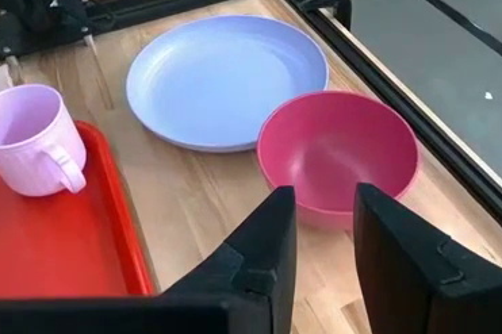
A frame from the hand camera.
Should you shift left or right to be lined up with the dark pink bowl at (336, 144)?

right

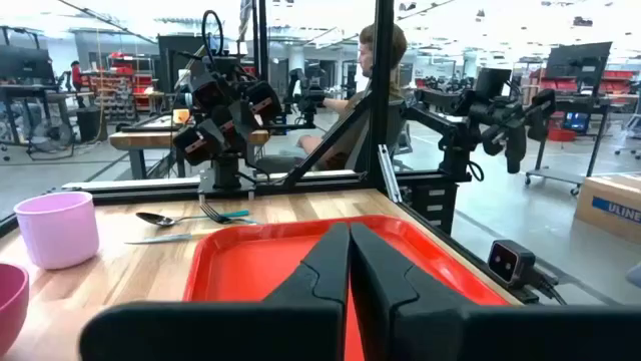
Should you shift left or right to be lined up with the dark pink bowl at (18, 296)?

left

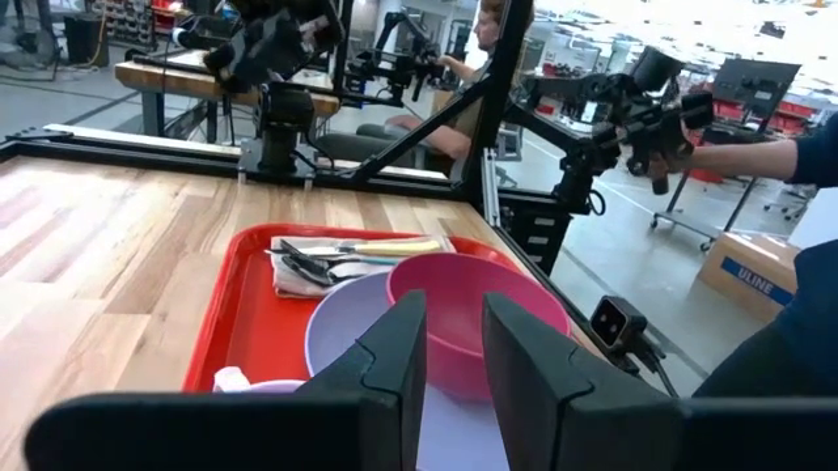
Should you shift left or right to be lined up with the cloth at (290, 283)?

left

